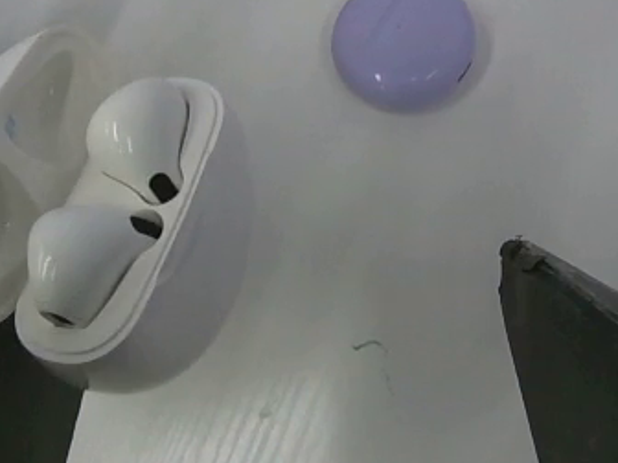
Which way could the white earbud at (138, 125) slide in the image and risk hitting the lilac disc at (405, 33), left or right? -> Right
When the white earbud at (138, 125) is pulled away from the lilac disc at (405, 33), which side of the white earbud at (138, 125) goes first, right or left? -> Left
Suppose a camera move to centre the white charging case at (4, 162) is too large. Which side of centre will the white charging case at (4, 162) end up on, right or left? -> Right
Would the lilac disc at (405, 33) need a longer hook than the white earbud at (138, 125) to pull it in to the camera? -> Yes
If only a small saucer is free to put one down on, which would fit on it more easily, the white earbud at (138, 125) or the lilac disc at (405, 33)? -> The white earbud
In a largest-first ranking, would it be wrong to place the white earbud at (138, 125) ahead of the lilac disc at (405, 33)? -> Yes
